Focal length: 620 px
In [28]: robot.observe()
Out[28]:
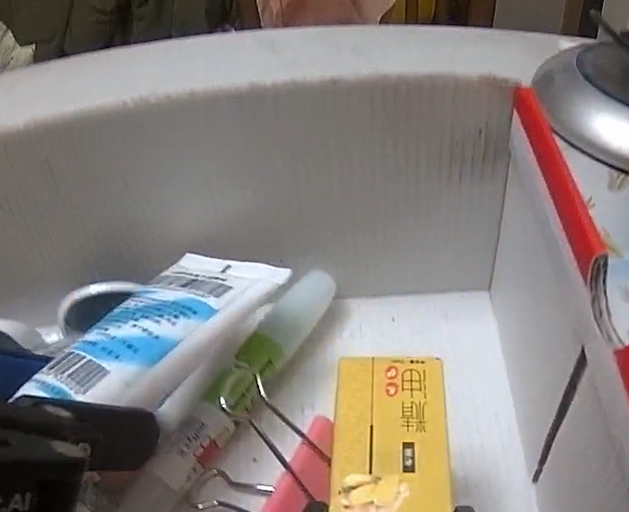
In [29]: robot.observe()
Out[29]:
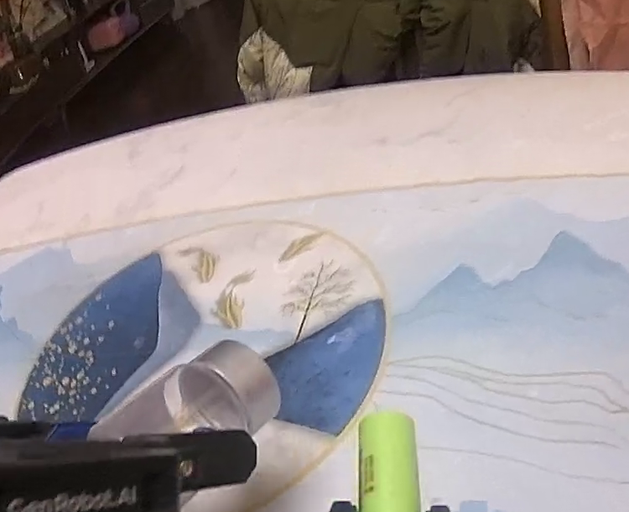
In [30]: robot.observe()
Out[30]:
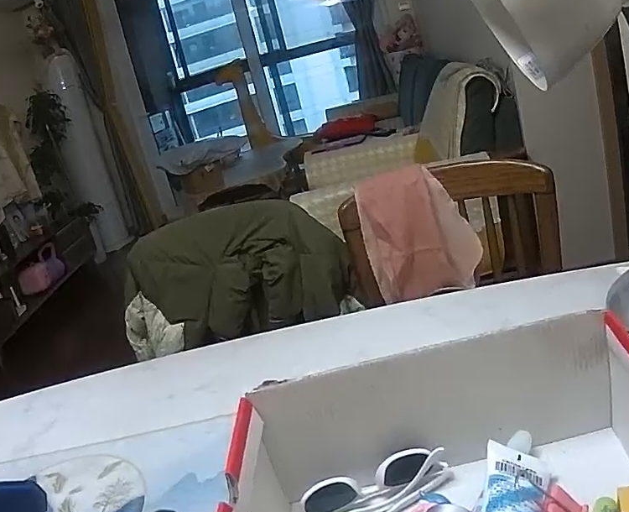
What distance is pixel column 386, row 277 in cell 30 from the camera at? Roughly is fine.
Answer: 133cm
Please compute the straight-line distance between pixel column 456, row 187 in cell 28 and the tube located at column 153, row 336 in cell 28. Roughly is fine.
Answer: 13cm
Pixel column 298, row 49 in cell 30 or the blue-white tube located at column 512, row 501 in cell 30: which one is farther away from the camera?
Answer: pixel column 298, row 49 in cell 30
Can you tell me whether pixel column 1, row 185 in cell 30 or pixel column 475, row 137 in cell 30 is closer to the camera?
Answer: pixel column 475, row 137 in cell 30
